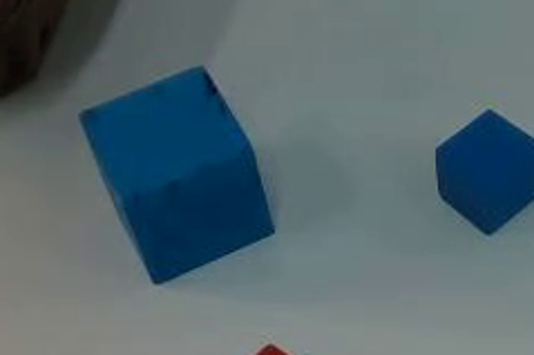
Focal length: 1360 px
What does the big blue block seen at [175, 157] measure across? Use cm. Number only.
4.9

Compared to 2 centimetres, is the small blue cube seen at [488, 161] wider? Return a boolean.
True

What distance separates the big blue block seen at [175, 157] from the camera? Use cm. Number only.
47.4

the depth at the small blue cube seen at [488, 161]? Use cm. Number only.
49.5

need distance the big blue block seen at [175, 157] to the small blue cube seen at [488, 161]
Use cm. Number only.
11.1

